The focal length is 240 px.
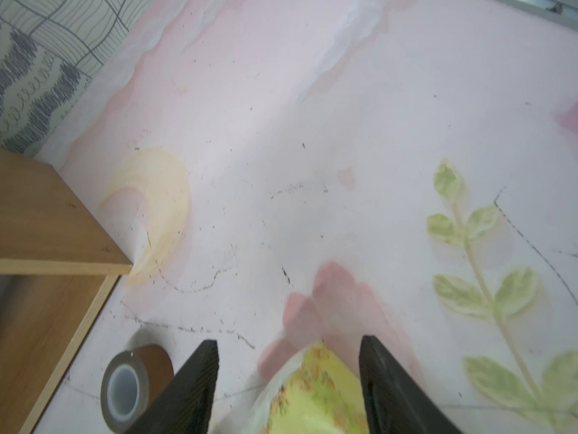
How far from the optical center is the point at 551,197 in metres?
0.14

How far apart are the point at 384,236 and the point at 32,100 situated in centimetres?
55.5

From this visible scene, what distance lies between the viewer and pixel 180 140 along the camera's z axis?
0.902ft

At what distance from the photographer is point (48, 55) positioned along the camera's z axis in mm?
358

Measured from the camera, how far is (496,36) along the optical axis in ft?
0.57

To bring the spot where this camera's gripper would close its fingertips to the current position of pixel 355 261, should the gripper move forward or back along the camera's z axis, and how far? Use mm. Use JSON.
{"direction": "forward", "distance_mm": 82}

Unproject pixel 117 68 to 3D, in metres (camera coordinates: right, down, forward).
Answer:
(-0.260, -0.209, 0.359)

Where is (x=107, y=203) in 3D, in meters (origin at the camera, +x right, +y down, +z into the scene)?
(-0.227, -0.016, 0.299)

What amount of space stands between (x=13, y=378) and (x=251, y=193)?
1.069 feet

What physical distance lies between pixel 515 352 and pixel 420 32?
0.22 m

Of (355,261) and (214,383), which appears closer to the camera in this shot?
(214,383)

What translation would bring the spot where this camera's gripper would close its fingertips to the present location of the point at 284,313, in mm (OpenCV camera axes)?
(-3, 21, 94)

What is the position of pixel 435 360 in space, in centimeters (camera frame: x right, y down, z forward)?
(8.9, 8.1, 15.0)

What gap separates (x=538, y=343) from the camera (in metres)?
0.13

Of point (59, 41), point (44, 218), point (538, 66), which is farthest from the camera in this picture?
point (59, 41)

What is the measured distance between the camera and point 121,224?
0.28 metres

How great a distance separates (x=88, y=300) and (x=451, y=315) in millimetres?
319

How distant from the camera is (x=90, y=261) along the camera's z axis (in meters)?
0.22

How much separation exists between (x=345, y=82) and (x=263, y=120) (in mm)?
83

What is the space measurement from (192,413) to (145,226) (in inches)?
9.32

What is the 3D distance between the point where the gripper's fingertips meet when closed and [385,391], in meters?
0.04

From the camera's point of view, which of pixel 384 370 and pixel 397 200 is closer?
pixel 384 370

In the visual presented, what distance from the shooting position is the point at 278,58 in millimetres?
246

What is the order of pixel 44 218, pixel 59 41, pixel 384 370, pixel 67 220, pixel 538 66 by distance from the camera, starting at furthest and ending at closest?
pixel 59 41 > pixel 67 220 > pixel 44 218 > pixel 538 66 > pixel 384 370

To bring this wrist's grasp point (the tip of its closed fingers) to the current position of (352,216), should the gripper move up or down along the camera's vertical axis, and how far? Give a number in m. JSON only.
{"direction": "up", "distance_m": 0.049}

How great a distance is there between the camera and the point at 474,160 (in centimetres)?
16.3

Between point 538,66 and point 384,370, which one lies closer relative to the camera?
point 384,370
